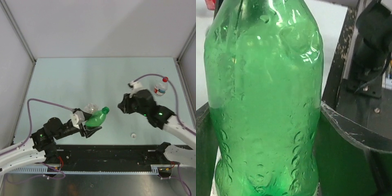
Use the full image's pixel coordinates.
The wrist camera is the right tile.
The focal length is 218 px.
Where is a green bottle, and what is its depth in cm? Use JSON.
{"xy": [263, 69], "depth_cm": 9.3}
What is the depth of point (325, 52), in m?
0.54
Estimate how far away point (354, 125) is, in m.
0.10
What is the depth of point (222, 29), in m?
0.10
